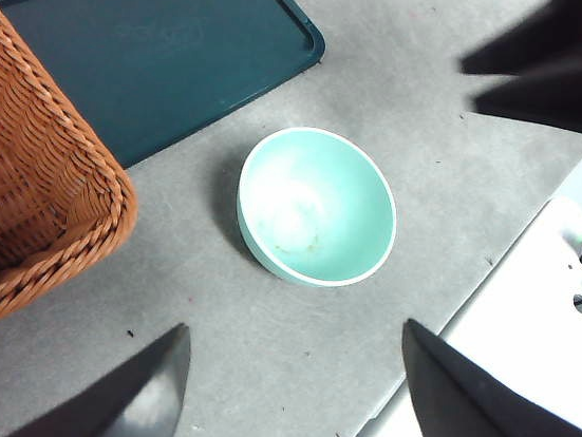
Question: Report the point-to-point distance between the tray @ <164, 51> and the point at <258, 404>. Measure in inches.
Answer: 11.2in

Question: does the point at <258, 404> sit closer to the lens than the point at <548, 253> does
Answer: Yes

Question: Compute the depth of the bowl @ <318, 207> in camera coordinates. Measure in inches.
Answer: 15.8in

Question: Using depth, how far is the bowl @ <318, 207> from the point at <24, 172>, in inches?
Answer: 8.4in

